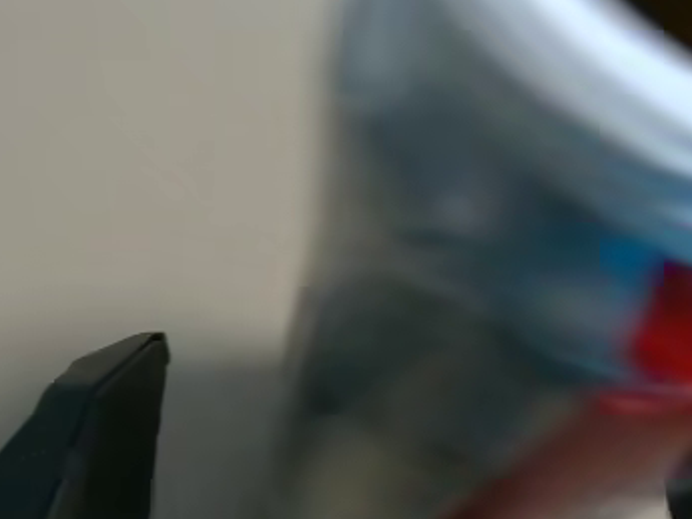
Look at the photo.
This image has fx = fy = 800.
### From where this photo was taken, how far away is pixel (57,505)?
7.8 cm

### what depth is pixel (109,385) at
9.7 cm

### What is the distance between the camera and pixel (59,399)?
9.4 cm

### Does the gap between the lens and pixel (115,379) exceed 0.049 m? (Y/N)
Y

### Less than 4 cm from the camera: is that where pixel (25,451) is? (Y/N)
N

